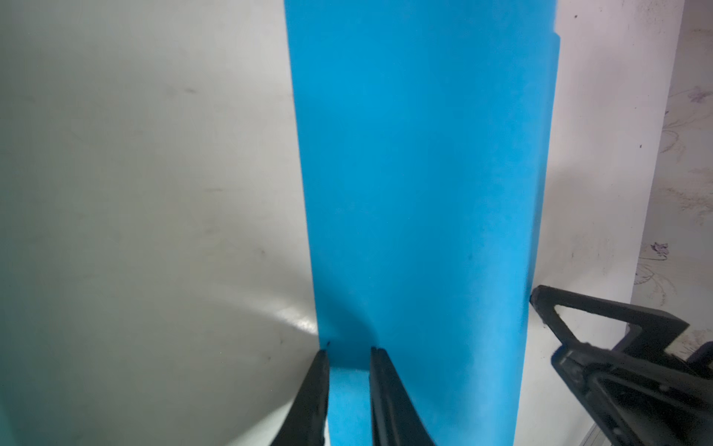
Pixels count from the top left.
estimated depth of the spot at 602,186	24 centimeters.
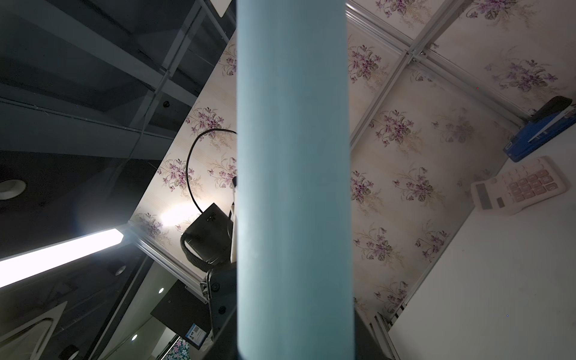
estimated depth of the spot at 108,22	191 centimeters.
